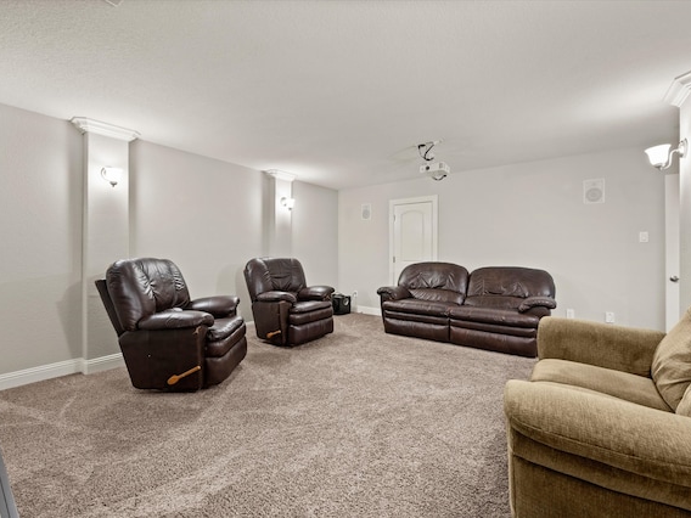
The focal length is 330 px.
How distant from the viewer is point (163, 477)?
1686mm

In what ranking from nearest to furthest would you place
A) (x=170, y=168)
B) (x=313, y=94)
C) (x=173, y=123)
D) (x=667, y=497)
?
(x=667, y=497)
(x=313, y=94)
(x=173, y=123)
(x=170, y=168)

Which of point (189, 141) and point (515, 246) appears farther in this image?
point (515, 246)

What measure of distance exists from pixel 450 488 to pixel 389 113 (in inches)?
113

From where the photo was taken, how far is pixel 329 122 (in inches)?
130

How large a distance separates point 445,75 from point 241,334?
112 inches

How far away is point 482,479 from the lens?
1592 millimetres

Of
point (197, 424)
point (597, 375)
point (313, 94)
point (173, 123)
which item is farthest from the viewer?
point (173, 123)

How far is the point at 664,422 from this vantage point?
899 millimetres

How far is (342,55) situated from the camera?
217 cm

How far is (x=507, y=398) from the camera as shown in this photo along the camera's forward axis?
3.57ft

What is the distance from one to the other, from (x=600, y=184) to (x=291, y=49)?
13.6 feet

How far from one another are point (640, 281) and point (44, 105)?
21.1 feet

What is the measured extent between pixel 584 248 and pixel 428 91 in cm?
317

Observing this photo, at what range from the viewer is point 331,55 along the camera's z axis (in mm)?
2175

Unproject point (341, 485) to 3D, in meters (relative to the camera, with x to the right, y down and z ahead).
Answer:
(-0.02, 1.08, 1.58)

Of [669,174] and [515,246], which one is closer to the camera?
[669,174]

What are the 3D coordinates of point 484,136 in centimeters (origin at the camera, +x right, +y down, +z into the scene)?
(156, -137, 364)

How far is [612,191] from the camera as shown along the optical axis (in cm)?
404

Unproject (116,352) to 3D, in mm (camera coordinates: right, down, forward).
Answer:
(-2357, 960, 3512)

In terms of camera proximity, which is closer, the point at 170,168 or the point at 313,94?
the point at 313,94

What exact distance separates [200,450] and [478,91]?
124 inches

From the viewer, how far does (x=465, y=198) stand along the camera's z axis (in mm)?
5219
